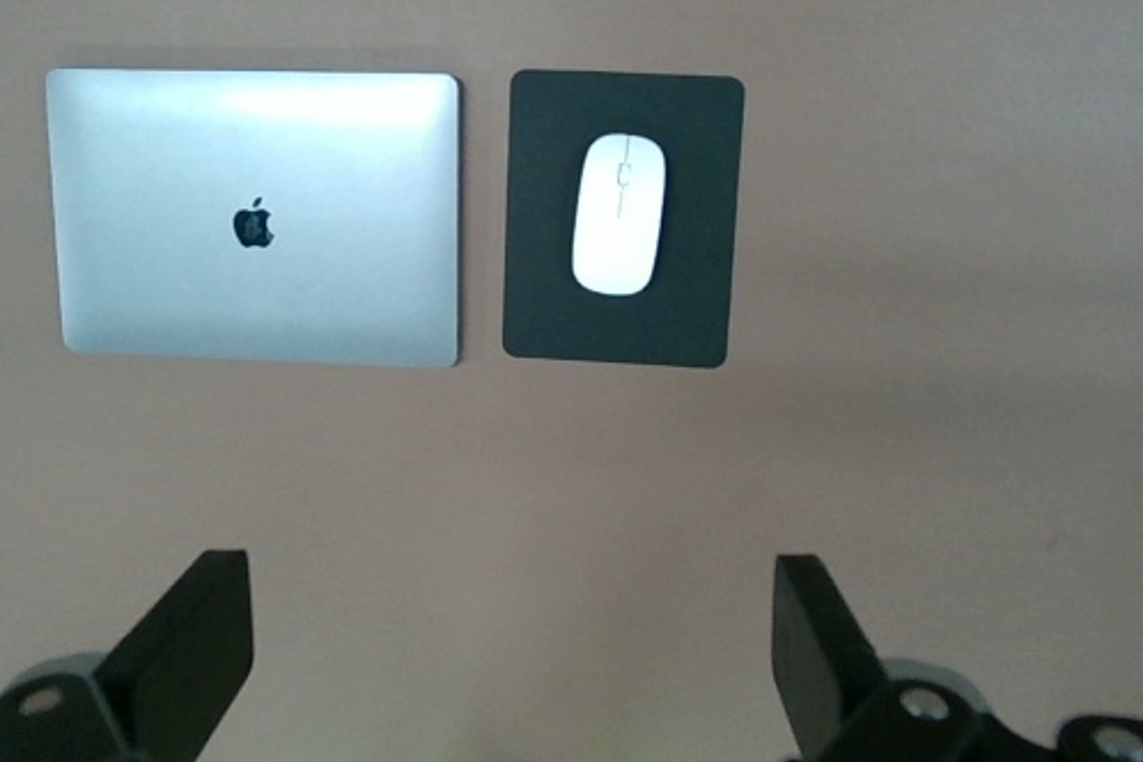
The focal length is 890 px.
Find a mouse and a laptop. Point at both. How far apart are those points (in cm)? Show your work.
Mouse: at (623, 175), depth: about 61.7 cm
Laptop: at (251, 214), depth: about 65.0 cm
Difference across the image: about 27.1 cm
Depth difference = 65.0 - 61.7 = 3.3 cm
Distance = sqrt(difference across the image^2 + depth difference^2) = sqrt(27.1^2 + 3.3^2) = 27.3 cm
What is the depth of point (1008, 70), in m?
0.608
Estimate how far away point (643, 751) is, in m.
0.705
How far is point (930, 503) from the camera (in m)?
0.659
